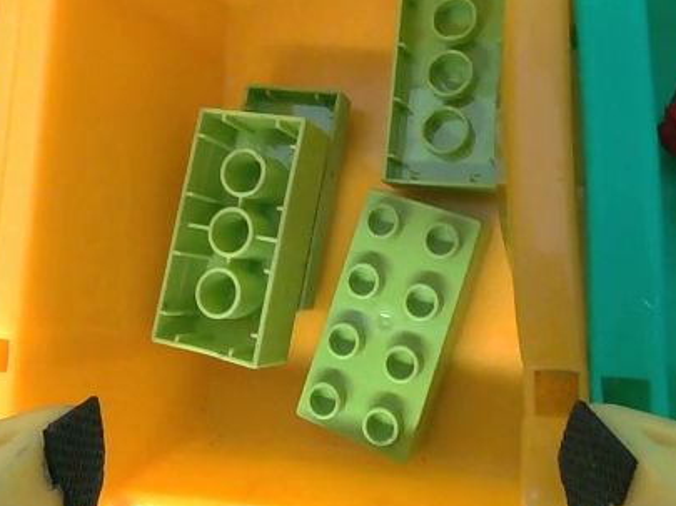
Question: Does the lime green lego near (399, 301) fit in 2 centimeters of space side to side?
(A) Yes (B) No
Answer: (B) No

Question: longest dimension the lime green lego near (399, 301)
(A) 6.2 centimeters (B) 2.0 centimeters (C) 3.6 centimeters (D) 1.2 centimeters
Answer: (A) 6.2 centimeters

